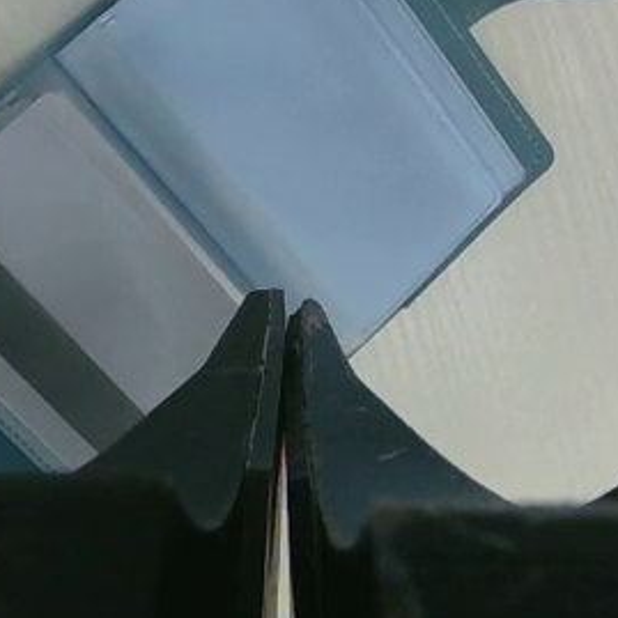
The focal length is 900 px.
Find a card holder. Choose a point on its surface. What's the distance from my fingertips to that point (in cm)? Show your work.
Where the fingertips would meet: at (281, 324), depth: about 14.9 cm
Card holder: at (281, 113), depth: about 20.5 cm
Ahead = object depth - fingertip depth = 20.5 - 14.9 = 5.6 cm
Right of the fingertips: about 0.0 cm
Down from the fingertips: about -4.1 cm
Total distance = sqrt(ahead^2 + right^2 + down^2) = sqrt(5.6^2 + 0.0^2 + (-4.1)^2) = 6.9 cm
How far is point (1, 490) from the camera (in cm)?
3.4
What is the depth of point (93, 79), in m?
0.190
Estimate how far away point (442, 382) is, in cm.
23.5
